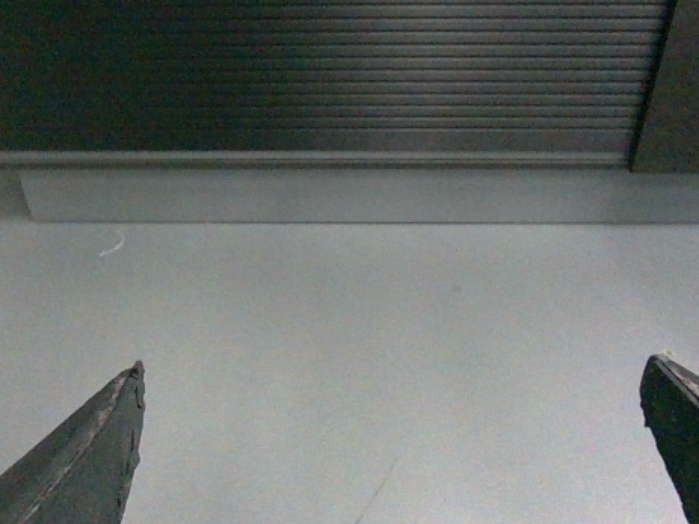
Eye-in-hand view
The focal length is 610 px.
Give the depth of the spot at (572, 97) relative to the camera. Report lengths in inches. Leave out the unit. Answer: 42.9
Give the depth of the spot at (459, 298) relative to the camera. Report lengths in inches. Leave out the unit. Answer: 42.9
Give the depth of the spot at (690, 169) relative to the camera. Report lengths in inches. Leave out the unit. Answer: 44.9
Give the depth of the spot at (603, 41) relative to the camera. Report lengths in inches. Leave out the unit. Answer: 41.0
Give the depth of the spot at (277, 163) relative to the camera. Report lengths in inches. Leave out the unit. Answer: 45.9
Give the depth of the spot at (692, 150) relative to the camera. Report lengths in inches. Leave out the unit. Answer: 44.1
